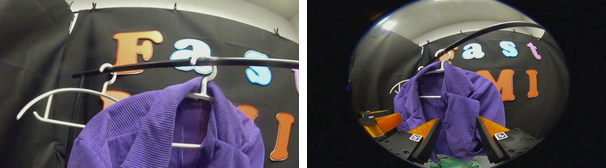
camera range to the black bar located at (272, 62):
23.0 cm
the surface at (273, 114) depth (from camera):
67.5 cm
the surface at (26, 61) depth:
58.6 cm
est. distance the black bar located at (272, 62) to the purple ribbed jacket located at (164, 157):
25.8 cm
